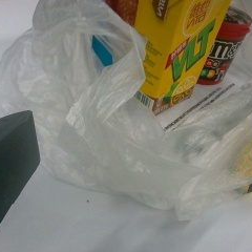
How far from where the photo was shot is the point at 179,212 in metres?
0.14

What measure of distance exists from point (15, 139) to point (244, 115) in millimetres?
158

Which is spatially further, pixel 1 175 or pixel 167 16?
pixel 167 16

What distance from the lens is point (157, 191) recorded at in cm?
14.4

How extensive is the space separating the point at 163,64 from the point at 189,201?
101mm

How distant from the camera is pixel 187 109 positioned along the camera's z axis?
0.756 feet

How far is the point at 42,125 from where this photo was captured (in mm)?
187

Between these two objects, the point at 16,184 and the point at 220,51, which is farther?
the point at 220,51

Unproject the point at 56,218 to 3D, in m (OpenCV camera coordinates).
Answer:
(-0.044, 0.058, 0.143)

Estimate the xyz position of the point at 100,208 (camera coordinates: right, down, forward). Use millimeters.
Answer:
(-17, 55, 152)

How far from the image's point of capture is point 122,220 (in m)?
0.15

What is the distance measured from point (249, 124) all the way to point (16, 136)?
165 mm

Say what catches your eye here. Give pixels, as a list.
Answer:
- plastic bag (120, 152)

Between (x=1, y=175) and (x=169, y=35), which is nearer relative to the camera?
(x=1, y=175)

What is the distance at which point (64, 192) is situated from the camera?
0.16 meters

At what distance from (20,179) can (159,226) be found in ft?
0.34

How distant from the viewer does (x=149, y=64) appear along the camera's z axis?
183mm

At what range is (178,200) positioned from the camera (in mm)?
144
